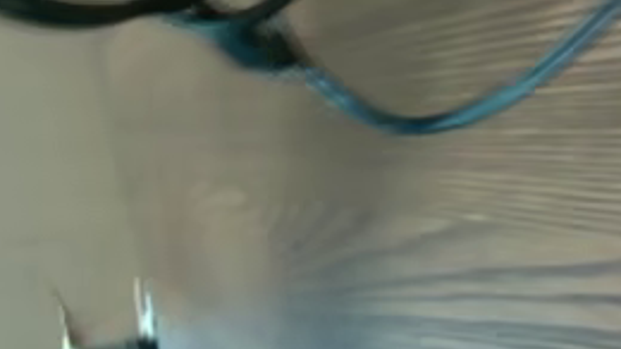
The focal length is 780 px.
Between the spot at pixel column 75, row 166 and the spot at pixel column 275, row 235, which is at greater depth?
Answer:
spot at pixel column 75, row 166
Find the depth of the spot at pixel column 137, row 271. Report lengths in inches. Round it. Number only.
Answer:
38
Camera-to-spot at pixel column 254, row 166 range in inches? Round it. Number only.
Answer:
21
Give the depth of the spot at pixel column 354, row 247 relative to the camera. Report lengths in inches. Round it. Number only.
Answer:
16
